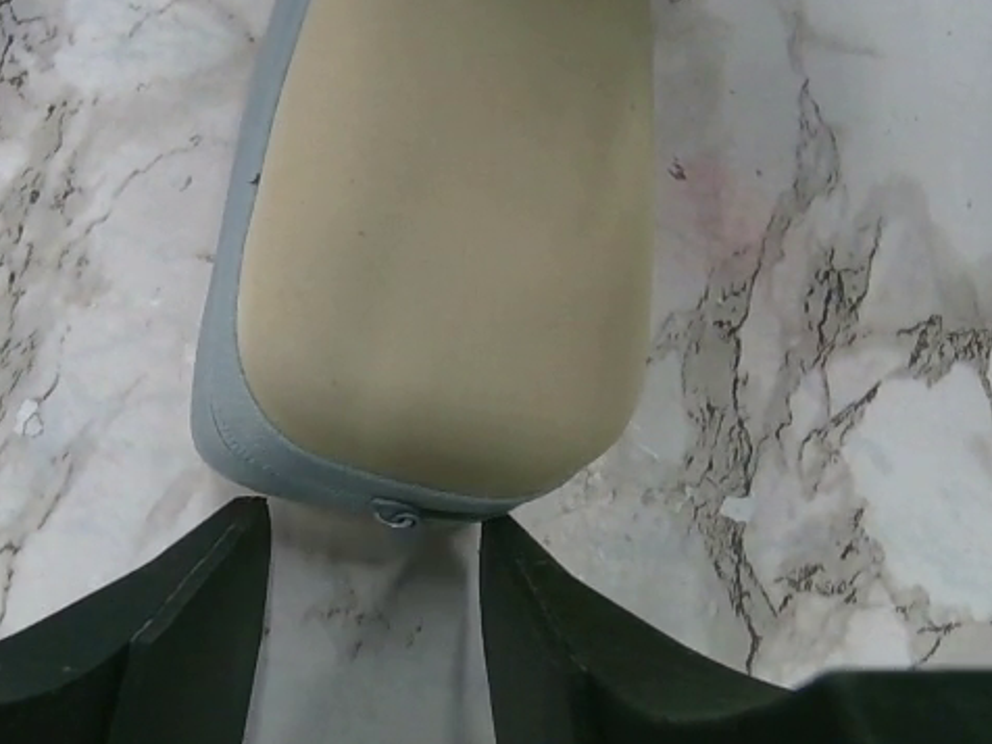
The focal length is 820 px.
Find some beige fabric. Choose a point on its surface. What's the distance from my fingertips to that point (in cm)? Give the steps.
Where the fingertips would meet: at (366, 534), depth ~ 14.9 cm
Beige fabric: at (444, 290), depth ~ 11.8 cm
Forward = object depth - fingertip depth = 11.8 - 14.9 = -3.1 cm
Right of the fingertips ~ 1.3 cm
Down from the fingertips ~ -3.9 cm
Straight-line distance = sqrt(forward**2 + right**2 + down**2) = sqrt((-3.1)**2 + 1.3**2 + (-3.9)**2) = 5.1 cm
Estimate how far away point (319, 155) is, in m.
0.120
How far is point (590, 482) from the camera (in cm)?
17.2
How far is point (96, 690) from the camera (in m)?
0.071
